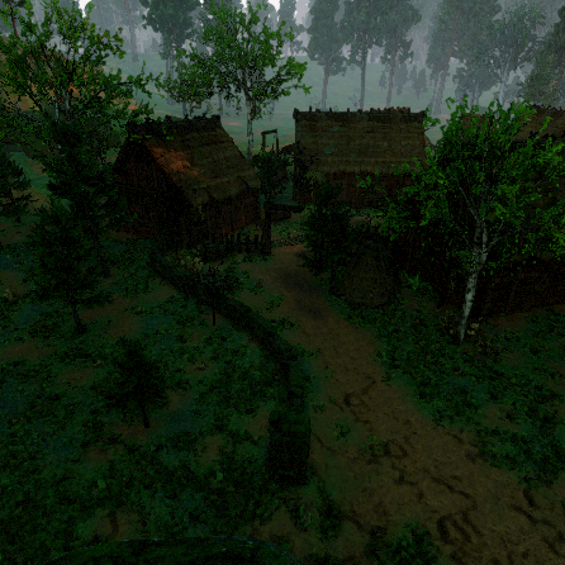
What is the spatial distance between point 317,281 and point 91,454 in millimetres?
14953

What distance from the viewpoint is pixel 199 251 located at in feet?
87.4

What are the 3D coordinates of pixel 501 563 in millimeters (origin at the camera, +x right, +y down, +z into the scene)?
(5593, 7181, 9889)

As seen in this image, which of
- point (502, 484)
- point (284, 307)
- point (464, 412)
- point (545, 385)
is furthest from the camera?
point (284, 307)

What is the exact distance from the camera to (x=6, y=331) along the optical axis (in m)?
20.0

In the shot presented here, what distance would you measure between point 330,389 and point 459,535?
684cm

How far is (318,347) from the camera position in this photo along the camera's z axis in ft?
62.0

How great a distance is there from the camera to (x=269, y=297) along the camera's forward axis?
22.9m

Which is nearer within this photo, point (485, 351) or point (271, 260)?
point (485, 351)

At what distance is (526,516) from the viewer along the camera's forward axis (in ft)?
36.1

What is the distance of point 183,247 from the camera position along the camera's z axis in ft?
94.9

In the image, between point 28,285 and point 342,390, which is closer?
point 342,390

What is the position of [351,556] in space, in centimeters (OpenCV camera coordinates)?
(187, 740, 1051)

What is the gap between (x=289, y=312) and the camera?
21.9 meters

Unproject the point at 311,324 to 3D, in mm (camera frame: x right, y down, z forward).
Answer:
(1491, 2224, 20730)

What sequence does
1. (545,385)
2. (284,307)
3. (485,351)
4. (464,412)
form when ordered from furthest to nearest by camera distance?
(284,307)
(485,351)
(545,385)
(464,412)

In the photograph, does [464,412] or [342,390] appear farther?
[342,390]

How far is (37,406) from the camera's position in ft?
49.4

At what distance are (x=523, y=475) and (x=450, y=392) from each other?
4.02 m

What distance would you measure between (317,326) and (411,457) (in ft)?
28.7

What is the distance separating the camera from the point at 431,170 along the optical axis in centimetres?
1888

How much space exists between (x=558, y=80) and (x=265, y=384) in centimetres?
9559

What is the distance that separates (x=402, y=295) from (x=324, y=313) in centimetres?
462
